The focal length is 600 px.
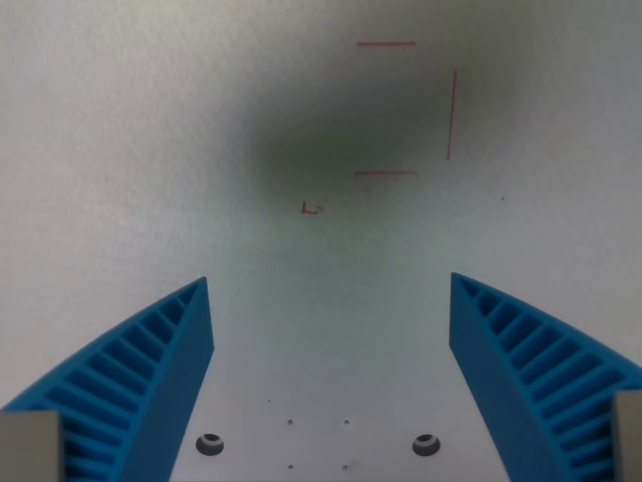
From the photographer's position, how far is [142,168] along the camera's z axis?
32.2 cm

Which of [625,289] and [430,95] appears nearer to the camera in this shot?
[430,95]

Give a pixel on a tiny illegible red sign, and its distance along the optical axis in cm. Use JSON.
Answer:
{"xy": [313, 208], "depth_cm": 33.3}

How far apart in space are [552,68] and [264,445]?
289 mm

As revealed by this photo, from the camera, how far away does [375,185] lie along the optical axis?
328 millimetres

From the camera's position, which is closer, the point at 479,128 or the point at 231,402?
the point at 479,128

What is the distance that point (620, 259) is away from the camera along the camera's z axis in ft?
1.147

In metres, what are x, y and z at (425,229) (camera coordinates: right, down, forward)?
(0.057, -0.010, 0.340)

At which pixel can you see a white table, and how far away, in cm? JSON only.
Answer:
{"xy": [121, 150], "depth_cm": 31.8}

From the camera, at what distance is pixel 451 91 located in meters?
0.306

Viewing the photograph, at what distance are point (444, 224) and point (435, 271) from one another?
30 mm

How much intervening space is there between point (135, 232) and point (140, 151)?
0.048m

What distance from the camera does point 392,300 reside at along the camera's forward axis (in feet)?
1.181

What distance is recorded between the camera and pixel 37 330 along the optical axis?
366mm

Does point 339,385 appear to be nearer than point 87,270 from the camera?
No

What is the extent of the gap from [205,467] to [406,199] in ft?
0.762

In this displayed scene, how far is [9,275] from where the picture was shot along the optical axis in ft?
1.146

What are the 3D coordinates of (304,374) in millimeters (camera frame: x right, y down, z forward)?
(-13, 80, 383)

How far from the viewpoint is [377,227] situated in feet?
1.112
